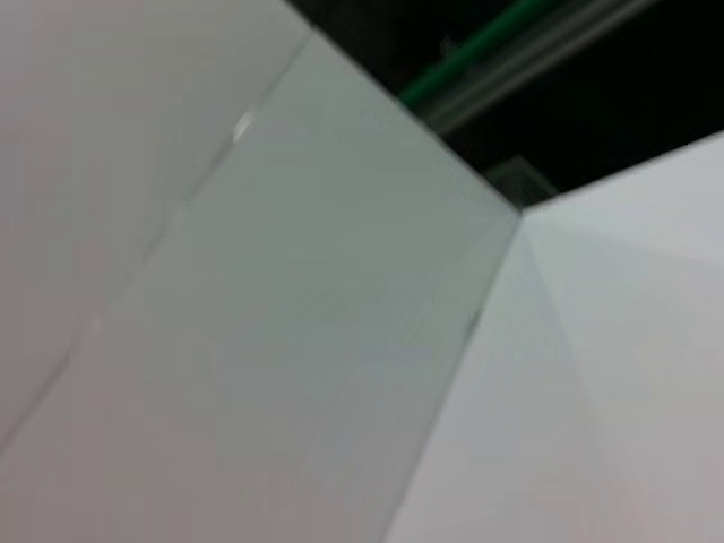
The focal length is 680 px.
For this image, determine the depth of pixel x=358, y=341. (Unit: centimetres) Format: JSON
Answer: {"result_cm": 76}
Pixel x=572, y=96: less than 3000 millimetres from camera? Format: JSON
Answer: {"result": true}
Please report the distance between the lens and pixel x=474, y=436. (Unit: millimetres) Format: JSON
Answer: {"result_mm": 731}
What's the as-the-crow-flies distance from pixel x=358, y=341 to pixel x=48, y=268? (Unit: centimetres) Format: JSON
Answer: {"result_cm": 32}
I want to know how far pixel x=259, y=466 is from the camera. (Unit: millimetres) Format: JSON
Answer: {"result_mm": 653}
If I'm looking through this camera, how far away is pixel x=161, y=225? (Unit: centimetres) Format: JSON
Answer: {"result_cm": 66}
